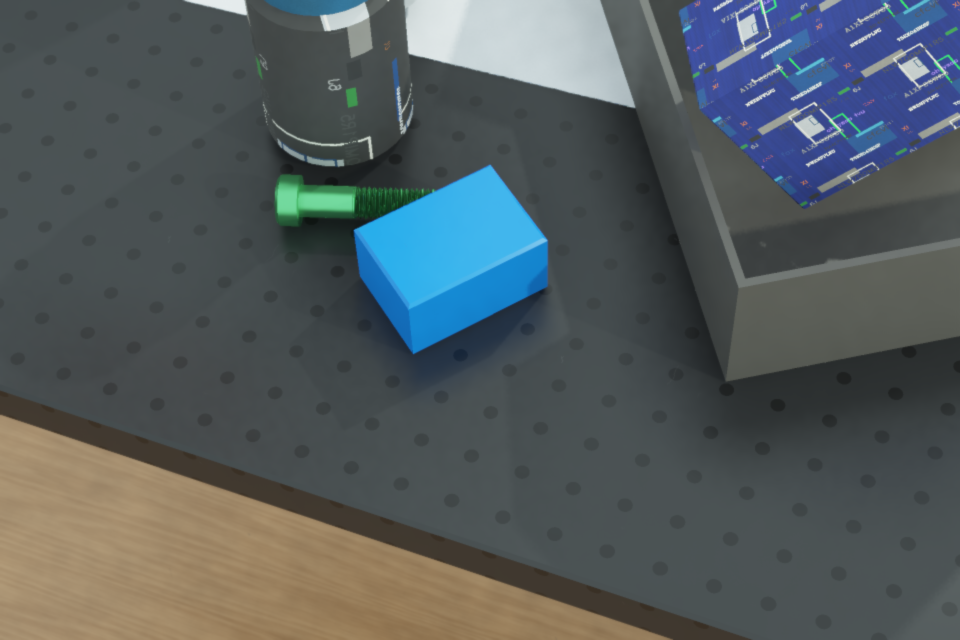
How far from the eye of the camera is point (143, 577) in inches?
67.98

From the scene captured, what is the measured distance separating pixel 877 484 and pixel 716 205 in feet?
0.467

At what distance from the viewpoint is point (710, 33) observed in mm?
870

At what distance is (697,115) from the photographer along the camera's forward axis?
1.000m

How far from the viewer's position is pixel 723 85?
33.47 inches

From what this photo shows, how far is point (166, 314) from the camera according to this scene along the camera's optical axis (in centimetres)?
94.6

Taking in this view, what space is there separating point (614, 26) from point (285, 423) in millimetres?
275

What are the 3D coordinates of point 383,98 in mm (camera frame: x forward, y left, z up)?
(959, 46, 106)

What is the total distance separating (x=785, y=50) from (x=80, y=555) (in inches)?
42.08

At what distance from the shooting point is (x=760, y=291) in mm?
860

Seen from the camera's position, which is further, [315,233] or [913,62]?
[315,233]

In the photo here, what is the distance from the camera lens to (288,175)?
96.3cm

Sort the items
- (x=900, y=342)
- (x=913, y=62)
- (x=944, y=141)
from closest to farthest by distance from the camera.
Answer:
(x=913, y=62), (x=900, y=342), (x=944, y=141)

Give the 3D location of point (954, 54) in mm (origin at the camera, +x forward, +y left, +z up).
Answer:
(840, -199, 111)

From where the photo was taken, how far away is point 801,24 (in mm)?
838

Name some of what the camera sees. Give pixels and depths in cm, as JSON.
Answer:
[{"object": "bolt", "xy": [336, 201], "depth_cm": 95.7}]

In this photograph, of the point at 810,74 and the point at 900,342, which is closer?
the point at 810,74

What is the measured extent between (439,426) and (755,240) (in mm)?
179
